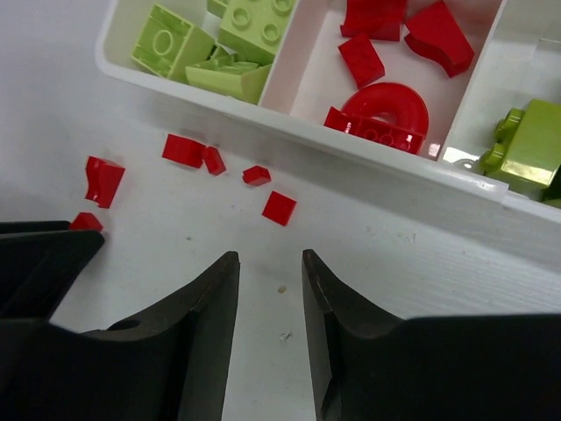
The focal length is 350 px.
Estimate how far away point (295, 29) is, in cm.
17.1
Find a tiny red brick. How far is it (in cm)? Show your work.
Pixel: (279, 208)
Edges: (266, 202), (291, 214)
Size in pixels = √((291 - 266)² + (214 - 202)²) = 28 px
Physical size ≈ 1.6 cm
Depth = focal length × physical size / size in pixels = 350 × 1.6 / 28 = 20.0 cm
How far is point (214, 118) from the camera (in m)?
0.224
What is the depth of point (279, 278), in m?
0.205
